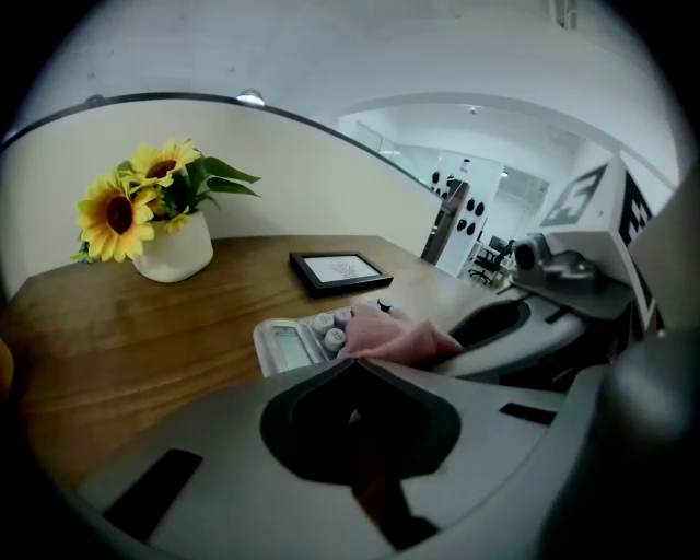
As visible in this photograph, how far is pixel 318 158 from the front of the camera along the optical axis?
34.0 centimetres

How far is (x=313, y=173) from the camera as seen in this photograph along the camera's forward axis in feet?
1.159

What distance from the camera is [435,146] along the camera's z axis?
2.727 m

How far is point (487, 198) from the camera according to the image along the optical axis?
237.8 cm

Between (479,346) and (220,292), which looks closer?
(479,346)

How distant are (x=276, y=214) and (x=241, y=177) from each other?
7.22 inches

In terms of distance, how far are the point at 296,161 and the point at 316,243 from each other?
0.647 ft

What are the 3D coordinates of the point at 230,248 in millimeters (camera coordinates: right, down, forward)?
(-226, -54, 262)

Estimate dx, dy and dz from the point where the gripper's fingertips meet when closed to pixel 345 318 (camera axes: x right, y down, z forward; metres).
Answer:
(-0.015, -0.015, 0.042)

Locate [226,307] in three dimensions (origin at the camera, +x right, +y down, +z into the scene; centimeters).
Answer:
(-14.0, 3.3, 15.7)

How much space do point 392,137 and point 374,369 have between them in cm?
465.3

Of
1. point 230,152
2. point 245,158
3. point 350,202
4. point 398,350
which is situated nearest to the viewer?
point 398,350

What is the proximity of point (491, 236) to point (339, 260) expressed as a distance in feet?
13.572

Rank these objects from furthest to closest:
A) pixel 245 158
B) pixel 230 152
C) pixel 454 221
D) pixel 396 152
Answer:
pixel 396 152, pixel 454 221, pixel 245 158, pixel 230 152

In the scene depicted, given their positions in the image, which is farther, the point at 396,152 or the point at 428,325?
the point at 396,152

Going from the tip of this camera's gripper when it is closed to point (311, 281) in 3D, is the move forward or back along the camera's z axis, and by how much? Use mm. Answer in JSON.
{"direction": "forward", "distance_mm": 112}

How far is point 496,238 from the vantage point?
295.6cm

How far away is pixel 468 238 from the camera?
2778 mm

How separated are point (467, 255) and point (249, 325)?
3666 mm

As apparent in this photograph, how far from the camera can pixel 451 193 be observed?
1289 mm

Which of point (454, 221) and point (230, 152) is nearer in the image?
point (230, 152)

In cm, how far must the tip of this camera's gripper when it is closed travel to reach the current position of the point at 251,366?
9.5

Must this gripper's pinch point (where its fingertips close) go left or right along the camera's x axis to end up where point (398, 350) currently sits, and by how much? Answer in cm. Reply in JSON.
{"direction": "right", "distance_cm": 2.5}

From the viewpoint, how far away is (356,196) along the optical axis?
474 millimetres

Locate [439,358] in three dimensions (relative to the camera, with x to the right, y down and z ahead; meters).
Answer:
(0.055, 0.051, 0.091)

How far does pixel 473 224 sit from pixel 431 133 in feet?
7.122

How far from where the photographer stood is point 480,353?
0.071 meters
